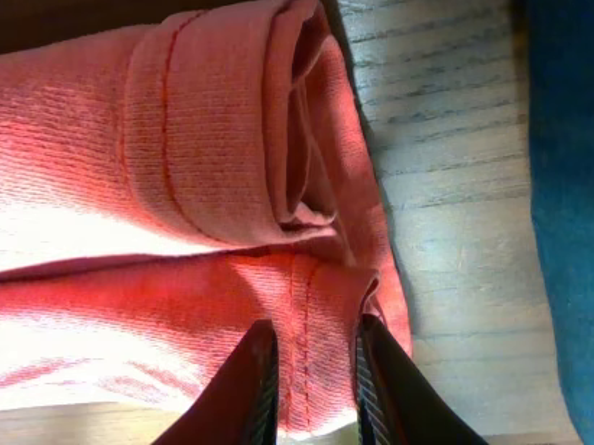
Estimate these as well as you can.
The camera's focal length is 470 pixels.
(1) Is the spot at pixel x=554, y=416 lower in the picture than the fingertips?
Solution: yes
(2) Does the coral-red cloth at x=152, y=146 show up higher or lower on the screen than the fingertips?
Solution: higher
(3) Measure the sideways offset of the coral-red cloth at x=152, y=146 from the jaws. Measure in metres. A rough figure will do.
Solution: left by 0.02 metres
